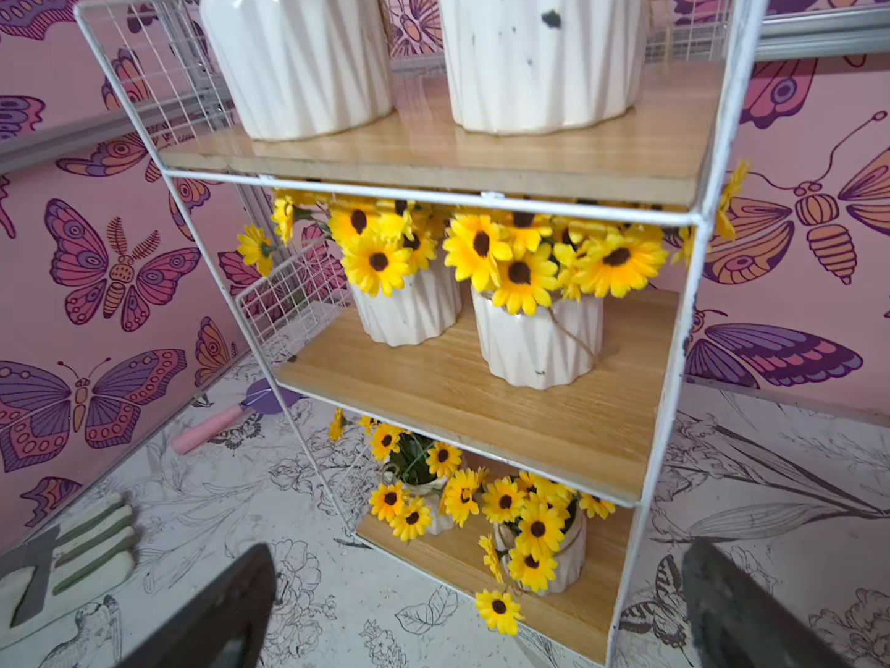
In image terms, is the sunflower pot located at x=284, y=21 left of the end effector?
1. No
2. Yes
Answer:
2
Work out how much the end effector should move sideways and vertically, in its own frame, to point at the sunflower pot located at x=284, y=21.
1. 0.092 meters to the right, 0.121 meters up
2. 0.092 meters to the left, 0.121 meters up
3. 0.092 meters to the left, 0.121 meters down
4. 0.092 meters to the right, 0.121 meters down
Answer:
2
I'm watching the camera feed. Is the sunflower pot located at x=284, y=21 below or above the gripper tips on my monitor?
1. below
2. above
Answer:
2
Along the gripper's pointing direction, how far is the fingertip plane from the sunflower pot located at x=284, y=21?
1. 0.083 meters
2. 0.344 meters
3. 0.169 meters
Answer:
3
